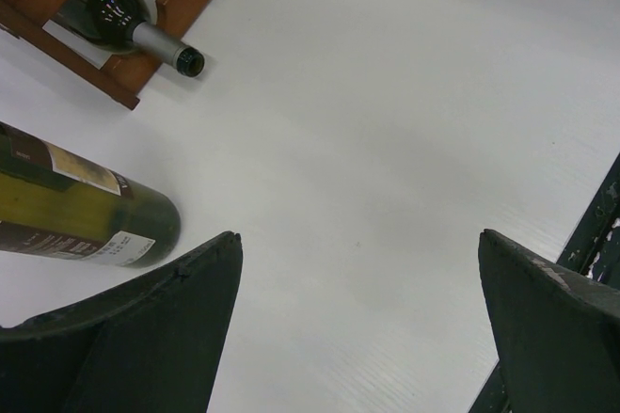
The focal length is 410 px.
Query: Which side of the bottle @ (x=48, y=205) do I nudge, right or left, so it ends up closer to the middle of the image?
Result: left
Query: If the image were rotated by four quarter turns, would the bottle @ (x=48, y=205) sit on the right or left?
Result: left
